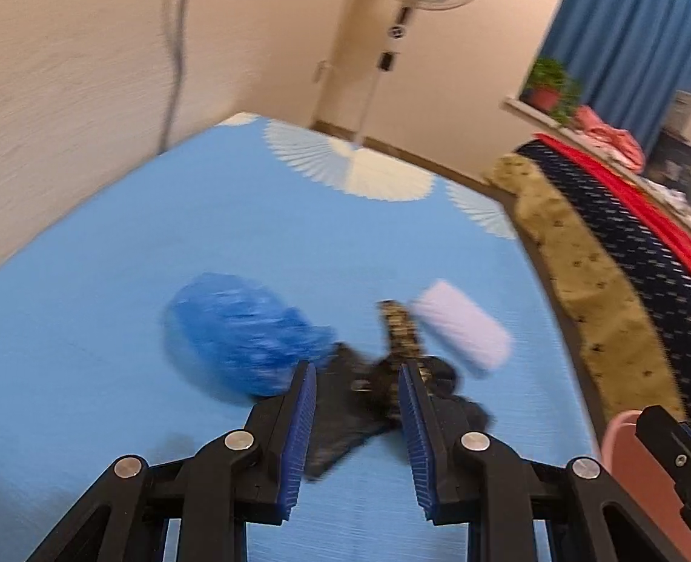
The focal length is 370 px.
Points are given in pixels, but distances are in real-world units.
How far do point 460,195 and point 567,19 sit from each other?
2.073 metres

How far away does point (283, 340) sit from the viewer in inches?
8.10

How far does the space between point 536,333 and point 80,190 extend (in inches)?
17.39

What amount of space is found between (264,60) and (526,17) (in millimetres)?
1266

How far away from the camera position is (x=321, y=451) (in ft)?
0.619

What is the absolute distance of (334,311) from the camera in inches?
11.03

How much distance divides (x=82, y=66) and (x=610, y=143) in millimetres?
2039

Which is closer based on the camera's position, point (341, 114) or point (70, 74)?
point (70, 74)

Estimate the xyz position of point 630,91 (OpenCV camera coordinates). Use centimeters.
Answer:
(183.9, -123.0, 165.8)

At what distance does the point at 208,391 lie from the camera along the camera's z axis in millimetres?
195

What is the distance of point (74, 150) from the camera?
228 millimetres

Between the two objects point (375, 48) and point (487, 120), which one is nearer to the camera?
point (375, 48)

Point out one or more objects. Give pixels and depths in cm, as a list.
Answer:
- blue wad [244,336]: 19.5 cm

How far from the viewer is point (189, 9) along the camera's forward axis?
0.281 metres

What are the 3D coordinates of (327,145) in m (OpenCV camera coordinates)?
(-0.028, -0.205, 0.542)

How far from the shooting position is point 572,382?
0.908 feet

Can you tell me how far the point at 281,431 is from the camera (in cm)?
8.3

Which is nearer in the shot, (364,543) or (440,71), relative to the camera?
(364,543)
